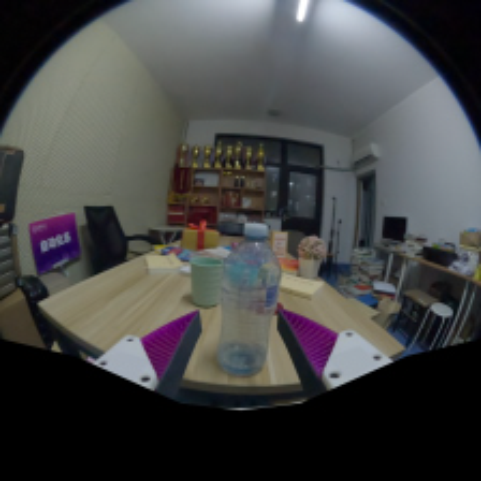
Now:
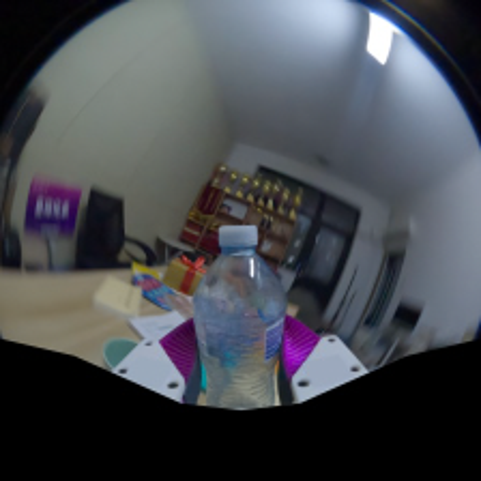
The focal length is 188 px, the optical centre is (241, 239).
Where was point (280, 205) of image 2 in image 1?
[246, 162]
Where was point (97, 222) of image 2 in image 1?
[100, 233]
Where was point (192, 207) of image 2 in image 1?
[168, 191]
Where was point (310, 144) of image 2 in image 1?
[258, 102]
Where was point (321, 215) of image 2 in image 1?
[286, 161]
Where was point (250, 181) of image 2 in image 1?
[212, 151]
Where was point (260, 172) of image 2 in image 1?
[219, 140]
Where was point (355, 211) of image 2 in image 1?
[317, 147]
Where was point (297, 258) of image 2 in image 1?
[277, 205]
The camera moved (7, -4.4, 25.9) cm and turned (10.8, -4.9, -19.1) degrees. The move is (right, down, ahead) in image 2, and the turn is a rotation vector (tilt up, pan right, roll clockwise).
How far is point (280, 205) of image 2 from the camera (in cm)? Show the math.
Same point in image 1: (246, 162)
Lens distortion: small
Without the rotation = (246, 162) rotated by (-10.8, 4.9, 19.1) degrees = (279, 208)
Parallax in y = 208 - 205 = 3 px, too small to triangulate
Depth by eye ≈ 337.3 cm
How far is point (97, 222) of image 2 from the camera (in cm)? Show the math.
Same point in image 1: (100, 233)
Lens distortion: too large to triangulate
Depth by eye ≈ 115.4 cm
